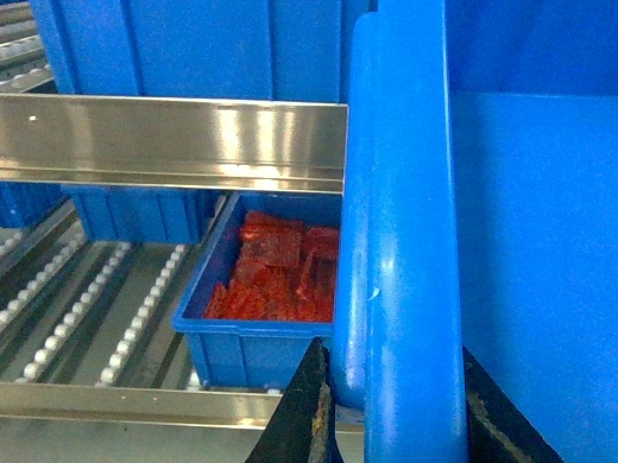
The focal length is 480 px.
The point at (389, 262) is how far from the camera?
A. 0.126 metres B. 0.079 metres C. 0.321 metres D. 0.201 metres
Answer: B
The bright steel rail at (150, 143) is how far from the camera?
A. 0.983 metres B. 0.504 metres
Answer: B
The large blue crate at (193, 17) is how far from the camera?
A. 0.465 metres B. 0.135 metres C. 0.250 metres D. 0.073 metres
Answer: A
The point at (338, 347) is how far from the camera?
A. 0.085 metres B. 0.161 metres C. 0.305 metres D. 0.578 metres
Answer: A
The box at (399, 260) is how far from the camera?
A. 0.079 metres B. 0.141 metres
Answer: A
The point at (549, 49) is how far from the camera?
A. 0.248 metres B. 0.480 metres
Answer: A
